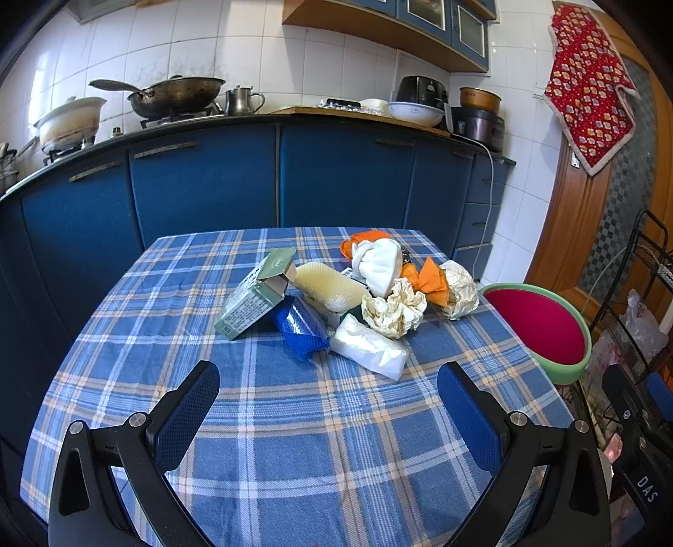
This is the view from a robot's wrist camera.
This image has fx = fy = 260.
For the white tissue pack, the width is 3.3 cm.
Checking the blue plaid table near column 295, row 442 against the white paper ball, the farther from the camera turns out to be the white paper ball.
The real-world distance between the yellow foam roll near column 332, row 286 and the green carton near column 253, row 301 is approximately 8.5 cm.
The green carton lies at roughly 21.8 cm from the camera.
